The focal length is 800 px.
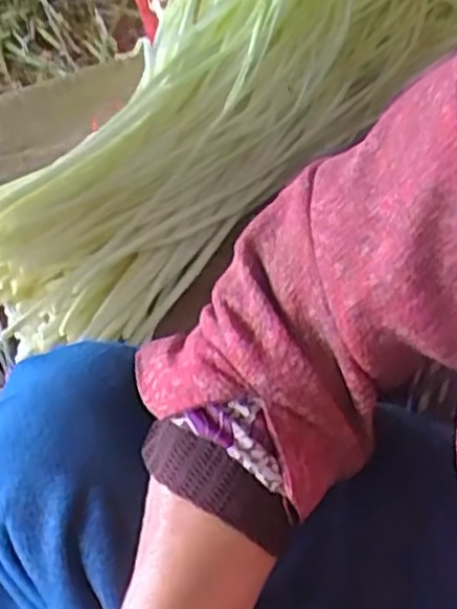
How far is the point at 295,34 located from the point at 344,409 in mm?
335

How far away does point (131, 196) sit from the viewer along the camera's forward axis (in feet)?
1.592

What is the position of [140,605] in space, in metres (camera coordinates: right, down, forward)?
(-0.031, 0.106, 0.272)

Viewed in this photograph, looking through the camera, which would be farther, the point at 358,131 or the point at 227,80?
the point at 358,131

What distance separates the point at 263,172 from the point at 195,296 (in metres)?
0.105

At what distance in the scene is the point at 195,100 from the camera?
20.98 inches

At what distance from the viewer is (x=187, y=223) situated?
50.9 centimetres

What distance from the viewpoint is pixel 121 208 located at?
1.578 ft

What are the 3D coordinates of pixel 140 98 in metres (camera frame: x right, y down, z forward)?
(-0.055, -0.127, 0.520)

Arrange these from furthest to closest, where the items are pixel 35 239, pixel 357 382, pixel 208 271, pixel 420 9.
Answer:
pixel 420 9 → pixel 208 271 → pixel 35 239 → pixel 357 382

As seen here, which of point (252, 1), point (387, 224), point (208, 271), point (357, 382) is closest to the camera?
point (387, 224)

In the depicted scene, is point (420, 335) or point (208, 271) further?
point (208, 271)

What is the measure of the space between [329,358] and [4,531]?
0.505 ft

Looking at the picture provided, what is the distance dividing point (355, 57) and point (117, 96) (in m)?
0.180

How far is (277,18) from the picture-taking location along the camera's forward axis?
57.0 centimetres

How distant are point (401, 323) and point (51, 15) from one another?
3.556 ft

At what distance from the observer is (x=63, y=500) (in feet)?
1.055

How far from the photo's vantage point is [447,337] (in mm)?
298

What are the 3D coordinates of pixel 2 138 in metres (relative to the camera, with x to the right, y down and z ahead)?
(-0.164, -0.119, 0.597)

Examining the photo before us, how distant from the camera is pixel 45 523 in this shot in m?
0.319

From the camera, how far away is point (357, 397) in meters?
0.318

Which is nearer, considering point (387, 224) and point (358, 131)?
point (387, 224)

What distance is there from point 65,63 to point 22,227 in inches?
30.89
